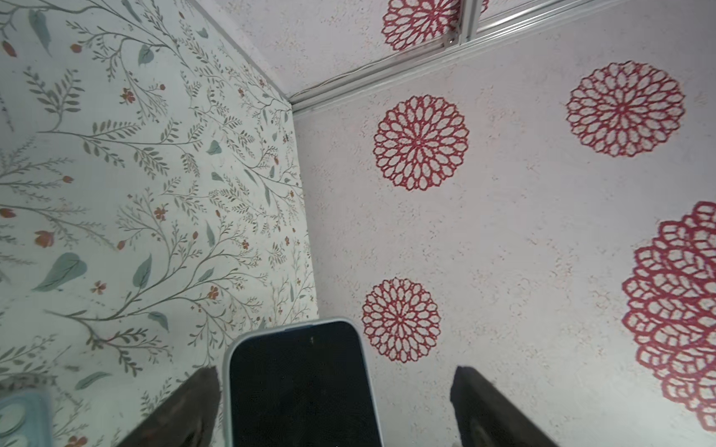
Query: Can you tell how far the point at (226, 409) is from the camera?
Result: Its depth is about 12.3 cm.
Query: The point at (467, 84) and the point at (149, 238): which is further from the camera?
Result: My answer is the point at (467, 84).
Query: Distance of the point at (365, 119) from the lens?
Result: It's 69.9 cm away.
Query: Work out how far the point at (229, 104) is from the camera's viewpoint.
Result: Looks like 43.0 cm.
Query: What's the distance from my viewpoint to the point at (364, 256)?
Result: That's 66.9 cm.
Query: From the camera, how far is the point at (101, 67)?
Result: Depth: 24.5 cm.
